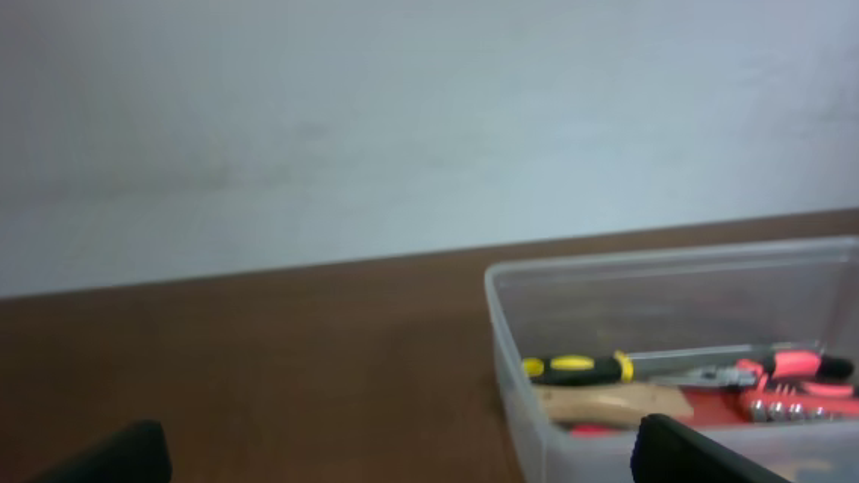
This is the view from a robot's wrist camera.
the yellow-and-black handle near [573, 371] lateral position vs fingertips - 5.3 in to the right
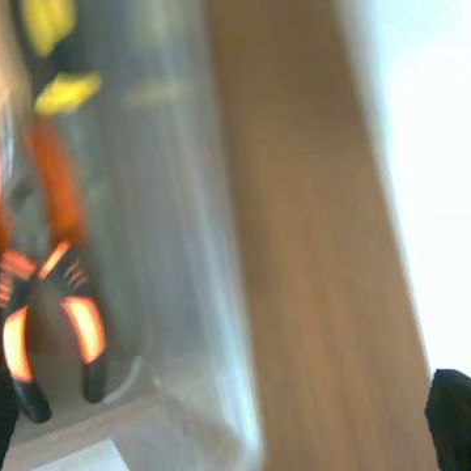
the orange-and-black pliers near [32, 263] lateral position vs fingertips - 4.0 in to the left
